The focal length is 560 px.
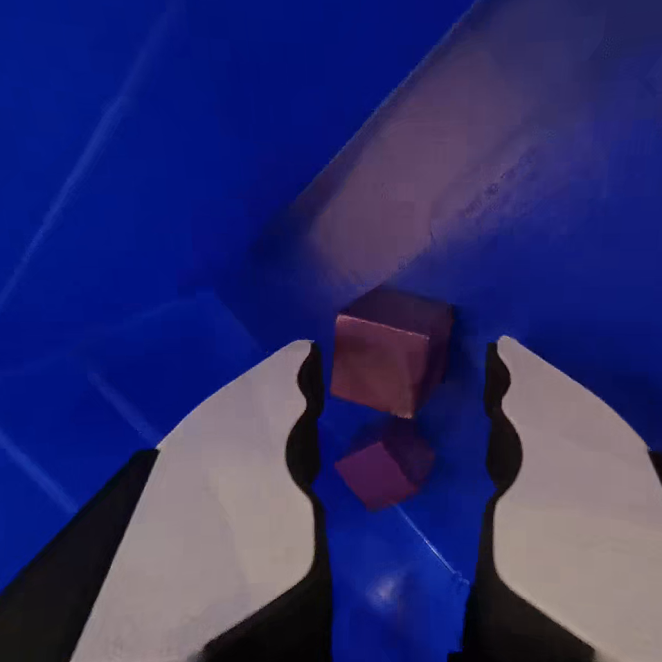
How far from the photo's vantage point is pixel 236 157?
121mm

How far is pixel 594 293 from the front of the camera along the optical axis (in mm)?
134

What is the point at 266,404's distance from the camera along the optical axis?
10.3cm

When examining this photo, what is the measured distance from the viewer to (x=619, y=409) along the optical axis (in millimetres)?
140

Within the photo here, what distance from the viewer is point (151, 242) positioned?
0.13m

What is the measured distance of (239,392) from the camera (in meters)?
0.11

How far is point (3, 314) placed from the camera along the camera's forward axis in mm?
115

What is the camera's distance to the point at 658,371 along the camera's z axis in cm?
13.3
